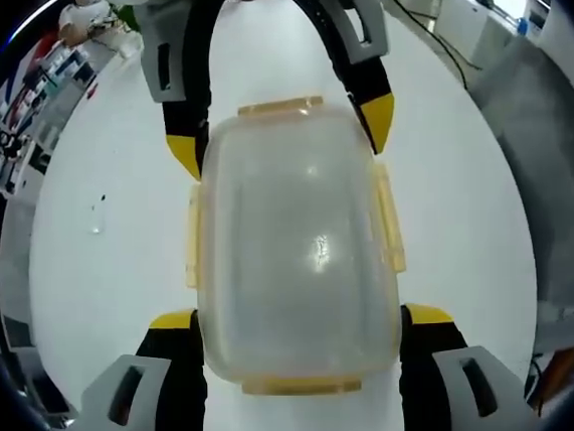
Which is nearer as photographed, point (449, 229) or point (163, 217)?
point (449, 229)

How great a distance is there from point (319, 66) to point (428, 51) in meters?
0.248

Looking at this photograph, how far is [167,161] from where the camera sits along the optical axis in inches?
9.12

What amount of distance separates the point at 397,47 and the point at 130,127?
0.499m

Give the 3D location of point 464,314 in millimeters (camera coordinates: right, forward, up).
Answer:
(167, 133, -97)

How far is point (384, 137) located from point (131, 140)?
14.08 inches

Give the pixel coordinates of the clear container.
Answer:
(294, 251)

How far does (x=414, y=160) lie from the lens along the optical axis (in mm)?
187

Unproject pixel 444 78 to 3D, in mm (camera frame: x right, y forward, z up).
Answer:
(256, 222, 226)

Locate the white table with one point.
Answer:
(103, 271)

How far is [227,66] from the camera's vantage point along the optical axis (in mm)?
280

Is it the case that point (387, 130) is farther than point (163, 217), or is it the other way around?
point (163, 217)

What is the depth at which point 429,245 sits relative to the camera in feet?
0.526

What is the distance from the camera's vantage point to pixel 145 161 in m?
0.240

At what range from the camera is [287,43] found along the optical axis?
0.929ft

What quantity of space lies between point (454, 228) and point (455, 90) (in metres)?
0.240

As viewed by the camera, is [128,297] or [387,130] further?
[128,297]

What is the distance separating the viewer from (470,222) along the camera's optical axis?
0.158 meters

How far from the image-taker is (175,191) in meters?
0.215
